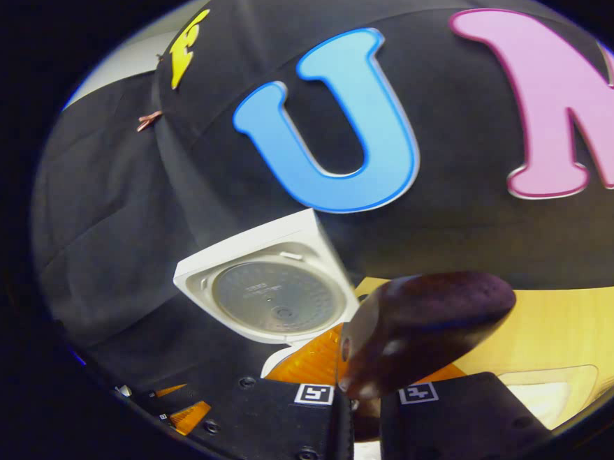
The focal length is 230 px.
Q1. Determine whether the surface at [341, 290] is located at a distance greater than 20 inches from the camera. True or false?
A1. False.

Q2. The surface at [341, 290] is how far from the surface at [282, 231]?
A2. 11.8 centimetres.

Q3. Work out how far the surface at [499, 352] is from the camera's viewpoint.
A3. 25.6 centimetres.

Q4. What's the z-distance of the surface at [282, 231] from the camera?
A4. 22.6 centimetres.

